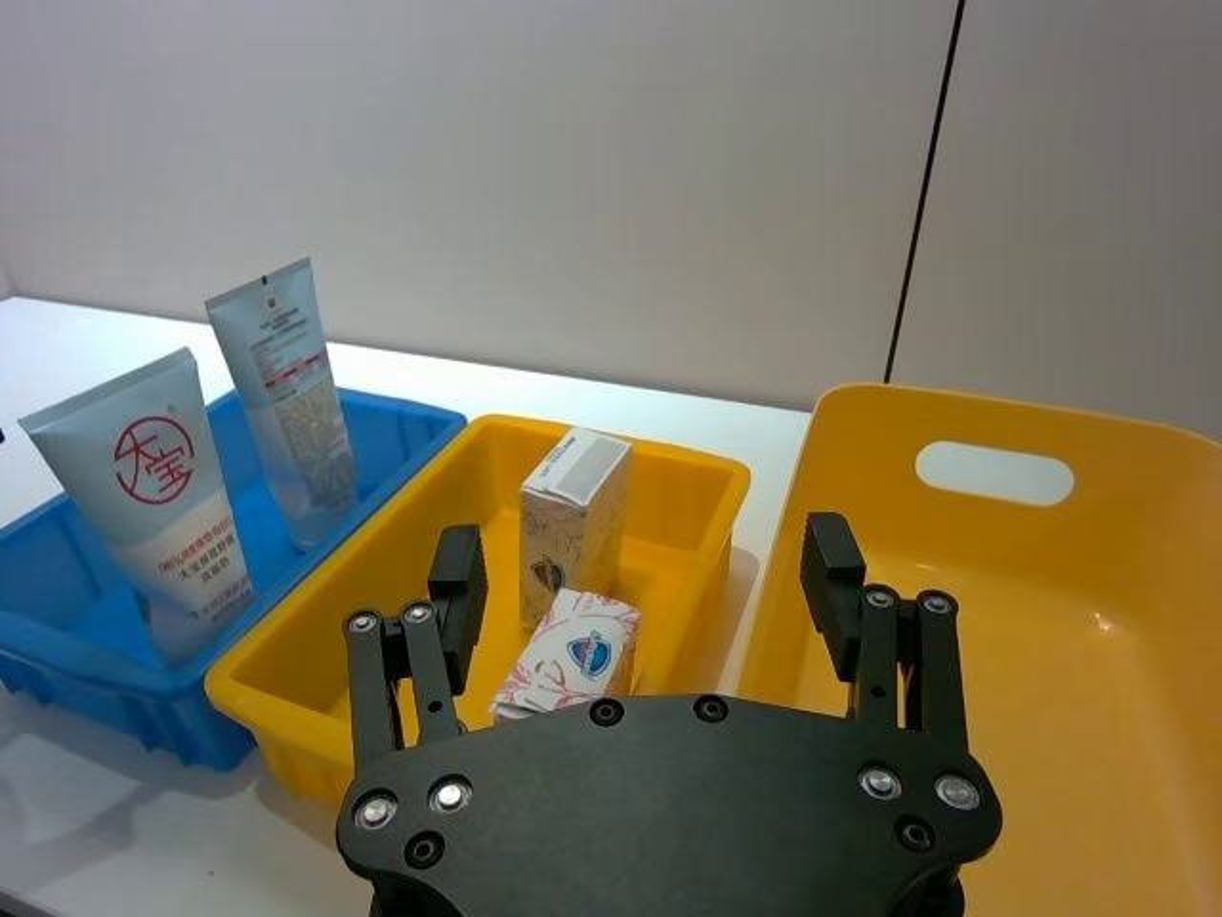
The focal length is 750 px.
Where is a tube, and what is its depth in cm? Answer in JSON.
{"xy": [264, 323], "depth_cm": 37.3}
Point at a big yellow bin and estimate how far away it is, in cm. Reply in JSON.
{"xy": [1089, 593], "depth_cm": 41.6}
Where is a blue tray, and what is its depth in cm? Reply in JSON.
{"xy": [79, 650], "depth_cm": 32.9}
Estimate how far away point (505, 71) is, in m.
0.533
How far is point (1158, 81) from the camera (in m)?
0.415
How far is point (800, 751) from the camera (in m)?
0.113
